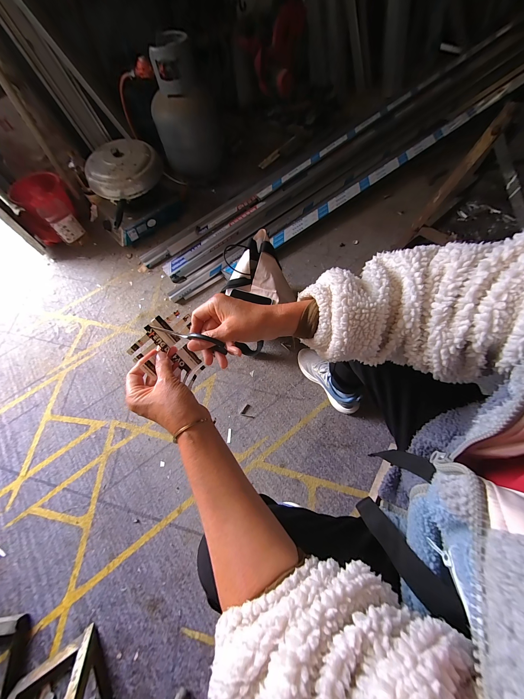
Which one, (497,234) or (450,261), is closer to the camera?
(450,261)

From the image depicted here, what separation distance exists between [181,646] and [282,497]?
1.302 ft

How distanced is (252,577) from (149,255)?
1.27 metres

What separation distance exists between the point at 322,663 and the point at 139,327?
1057 millimetres

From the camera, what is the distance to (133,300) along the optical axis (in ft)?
3.53

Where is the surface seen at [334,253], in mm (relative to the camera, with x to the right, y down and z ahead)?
(330, -441, 1116)

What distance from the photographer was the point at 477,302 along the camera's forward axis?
25.7 cm

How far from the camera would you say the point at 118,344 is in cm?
98.0

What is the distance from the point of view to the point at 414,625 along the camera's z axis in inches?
6.64

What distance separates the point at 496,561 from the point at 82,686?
2.968ft

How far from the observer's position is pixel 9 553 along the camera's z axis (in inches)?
26.57

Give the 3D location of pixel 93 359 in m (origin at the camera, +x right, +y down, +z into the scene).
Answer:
(-0.661, 0.038, 0.956)

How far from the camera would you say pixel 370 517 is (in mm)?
376

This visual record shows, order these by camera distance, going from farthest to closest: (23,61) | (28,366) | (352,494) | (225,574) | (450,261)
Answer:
(23,61) > (28,366) > (352,494) > (450,261) > (225,574)

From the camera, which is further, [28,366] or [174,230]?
[174,230]

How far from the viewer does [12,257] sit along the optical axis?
1.24m

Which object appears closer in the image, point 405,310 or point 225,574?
point 225,574

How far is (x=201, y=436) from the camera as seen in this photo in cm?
28.5

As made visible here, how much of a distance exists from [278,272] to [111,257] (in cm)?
90.8

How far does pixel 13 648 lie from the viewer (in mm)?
591

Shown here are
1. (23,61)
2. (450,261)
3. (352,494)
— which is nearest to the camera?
(450,261)

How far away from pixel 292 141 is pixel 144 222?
95.8 cm

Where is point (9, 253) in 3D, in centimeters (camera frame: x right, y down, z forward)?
(-127.7, -48.6, 123.3)
